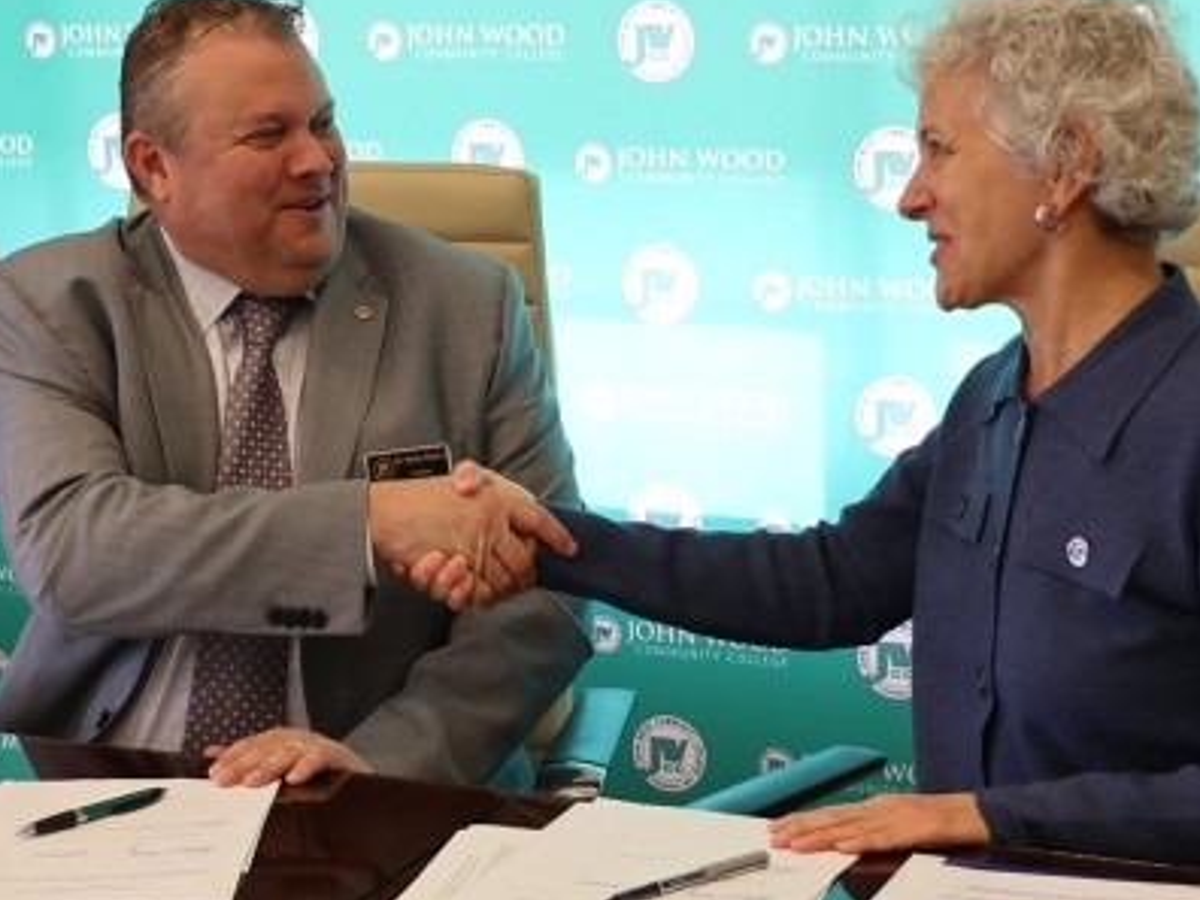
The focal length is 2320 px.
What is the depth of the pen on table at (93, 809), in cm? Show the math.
Edge pixels: (21, 832), (165, 792)
Actual span ≈ 12.2 cm
Span in the image = √((165 - 21)² + (832 - 792)²) = 149 px
Distance = focal length · actual span / span in the image = 2320 · 12.2 / 149 = 190.0 cm
